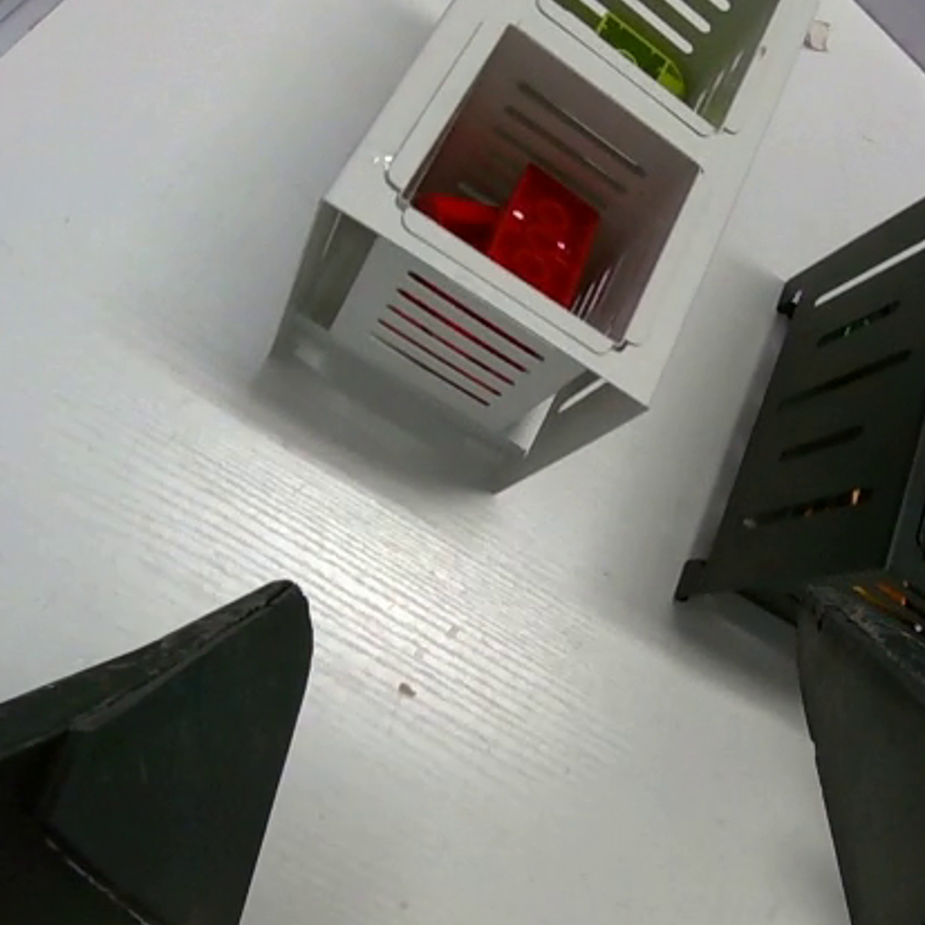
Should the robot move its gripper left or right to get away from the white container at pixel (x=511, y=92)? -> right
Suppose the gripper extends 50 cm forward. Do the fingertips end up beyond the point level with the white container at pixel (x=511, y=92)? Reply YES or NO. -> YES
